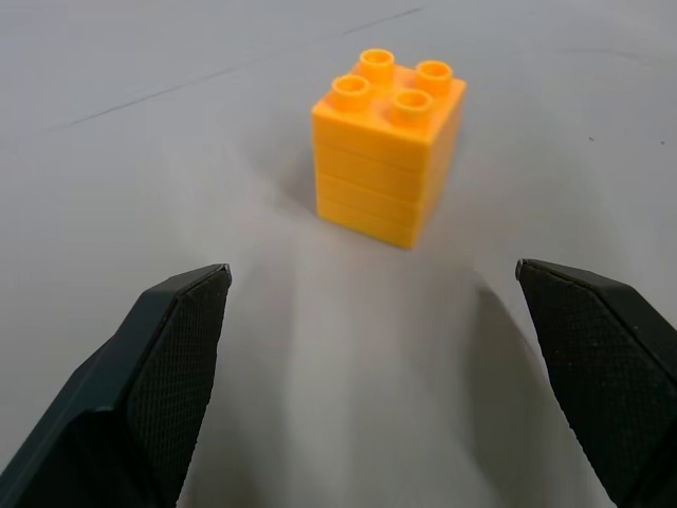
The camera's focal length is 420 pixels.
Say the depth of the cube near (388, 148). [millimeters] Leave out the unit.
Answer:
105
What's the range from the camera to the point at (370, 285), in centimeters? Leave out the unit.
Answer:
12.0
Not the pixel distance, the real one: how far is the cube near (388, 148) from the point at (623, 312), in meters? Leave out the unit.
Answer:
0.063
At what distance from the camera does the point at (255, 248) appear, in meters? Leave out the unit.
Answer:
0.130
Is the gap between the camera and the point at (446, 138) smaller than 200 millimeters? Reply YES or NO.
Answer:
YES
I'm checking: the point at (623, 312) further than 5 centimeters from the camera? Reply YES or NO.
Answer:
YES
